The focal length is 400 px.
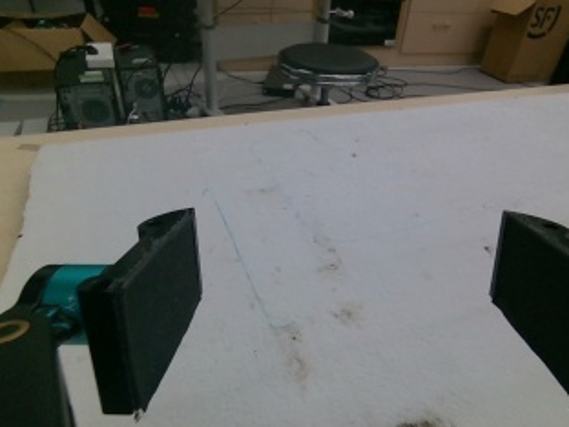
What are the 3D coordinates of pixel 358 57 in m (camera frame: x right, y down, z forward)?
(0.236, -0.498, 1.251)

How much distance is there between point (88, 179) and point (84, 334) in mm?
296

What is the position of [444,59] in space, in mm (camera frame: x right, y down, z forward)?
(1201, -1161, 2903)

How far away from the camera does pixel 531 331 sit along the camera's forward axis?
0.09 meters

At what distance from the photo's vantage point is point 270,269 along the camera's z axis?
0.863 feet

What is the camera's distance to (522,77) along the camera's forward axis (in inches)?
105.36

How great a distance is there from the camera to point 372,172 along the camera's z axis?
36.6cm

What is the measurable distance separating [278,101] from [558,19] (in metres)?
1.94

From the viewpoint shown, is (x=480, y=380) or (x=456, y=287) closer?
(x=480, y=380)

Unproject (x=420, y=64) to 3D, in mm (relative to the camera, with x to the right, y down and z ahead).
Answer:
(1017, -1113, 2900)

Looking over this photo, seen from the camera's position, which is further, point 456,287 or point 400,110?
point 400,110

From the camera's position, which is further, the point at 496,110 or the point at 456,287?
the point at 496,110

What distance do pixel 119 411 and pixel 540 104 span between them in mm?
641

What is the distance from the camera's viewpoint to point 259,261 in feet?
0.88

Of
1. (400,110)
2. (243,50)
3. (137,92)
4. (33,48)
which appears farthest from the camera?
(33,48)

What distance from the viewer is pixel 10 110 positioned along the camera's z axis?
1.98 meters

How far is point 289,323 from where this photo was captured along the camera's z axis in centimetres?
22.8

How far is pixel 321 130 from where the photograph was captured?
0.43m

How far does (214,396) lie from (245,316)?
4.9cm

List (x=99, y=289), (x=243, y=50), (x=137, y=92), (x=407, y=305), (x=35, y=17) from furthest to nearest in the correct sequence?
(x=35, y=17), (x=243, y=50), (x=137, y=92), (x=407, y=305), (x=99, y=289)

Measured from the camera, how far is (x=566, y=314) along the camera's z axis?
0.07 m

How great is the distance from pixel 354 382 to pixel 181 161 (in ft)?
0.82

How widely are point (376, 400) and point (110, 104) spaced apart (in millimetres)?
1427
